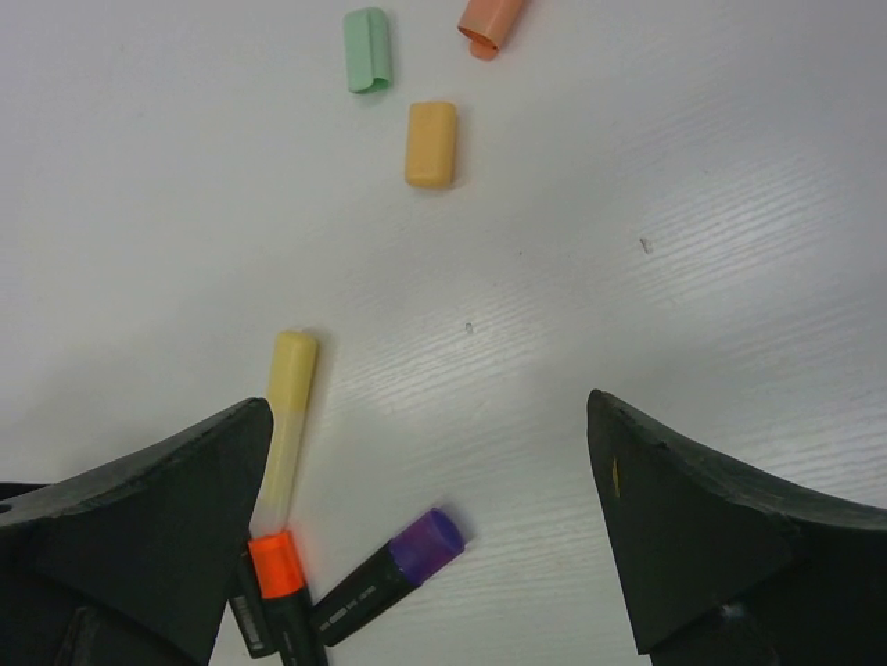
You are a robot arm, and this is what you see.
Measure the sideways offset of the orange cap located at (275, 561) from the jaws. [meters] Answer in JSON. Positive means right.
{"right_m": -0.092}
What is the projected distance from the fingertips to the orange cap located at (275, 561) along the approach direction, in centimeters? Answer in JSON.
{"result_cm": 2.0}
